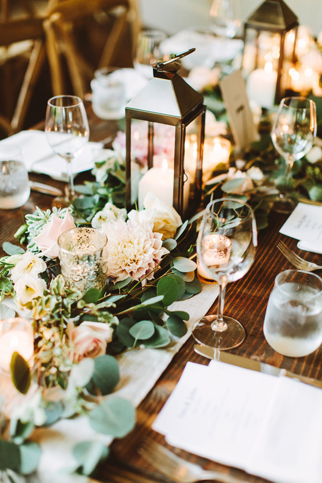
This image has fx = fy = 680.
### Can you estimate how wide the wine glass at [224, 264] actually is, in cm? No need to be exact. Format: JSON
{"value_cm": 7}

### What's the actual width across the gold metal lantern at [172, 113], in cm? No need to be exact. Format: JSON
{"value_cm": 12}

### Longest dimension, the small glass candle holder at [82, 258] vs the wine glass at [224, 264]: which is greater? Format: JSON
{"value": "wine glass"}

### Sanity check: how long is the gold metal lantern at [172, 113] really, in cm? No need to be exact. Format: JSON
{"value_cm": 23}

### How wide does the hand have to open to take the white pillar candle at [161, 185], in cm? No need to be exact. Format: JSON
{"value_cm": 8}

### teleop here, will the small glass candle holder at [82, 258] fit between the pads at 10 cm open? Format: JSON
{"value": true}

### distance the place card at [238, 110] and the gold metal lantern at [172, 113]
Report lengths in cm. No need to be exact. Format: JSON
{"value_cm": 40}

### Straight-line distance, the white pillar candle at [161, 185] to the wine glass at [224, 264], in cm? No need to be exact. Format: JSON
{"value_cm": 24}

